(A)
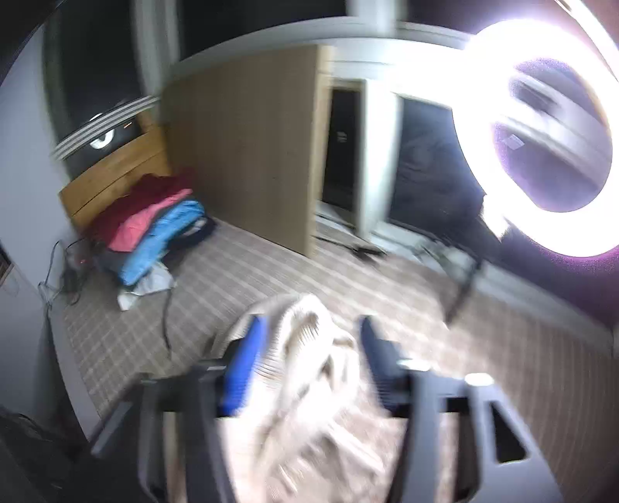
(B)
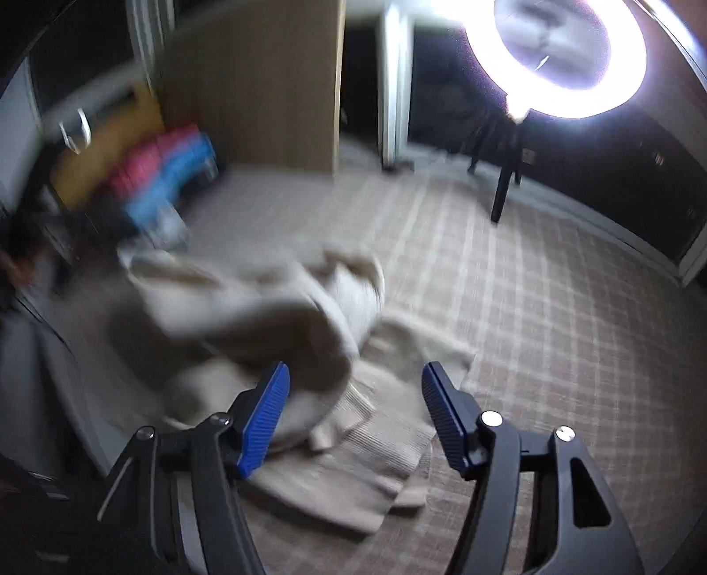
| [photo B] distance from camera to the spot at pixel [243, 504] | 209 mm |
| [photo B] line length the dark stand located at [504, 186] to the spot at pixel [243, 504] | 601 mm |
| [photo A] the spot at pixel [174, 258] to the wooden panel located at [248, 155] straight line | 273 mm |
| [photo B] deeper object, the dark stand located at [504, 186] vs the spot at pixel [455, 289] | The dark stand located at [504, 186] |
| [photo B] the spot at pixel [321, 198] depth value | 486 mm |
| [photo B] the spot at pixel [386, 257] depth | 380 mm |
